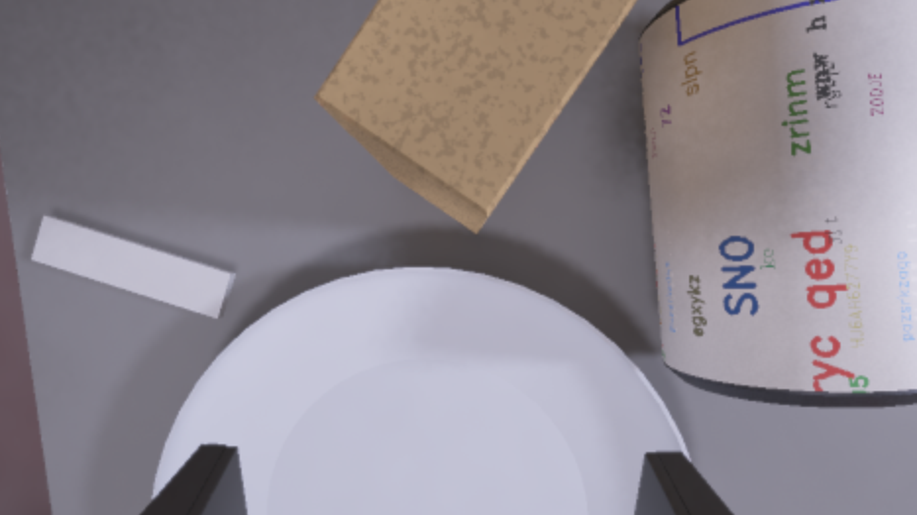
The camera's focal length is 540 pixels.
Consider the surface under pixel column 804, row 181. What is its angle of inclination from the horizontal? Approx. 25°.
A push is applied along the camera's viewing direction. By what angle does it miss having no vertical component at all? Approx. 89°.
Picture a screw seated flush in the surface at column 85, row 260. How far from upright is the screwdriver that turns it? Approx. 0°.
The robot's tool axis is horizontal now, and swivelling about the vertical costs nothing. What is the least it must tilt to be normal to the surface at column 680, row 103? Approx. 22°.
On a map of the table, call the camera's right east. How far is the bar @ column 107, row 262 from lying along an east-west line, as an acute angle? Approx. 17°.
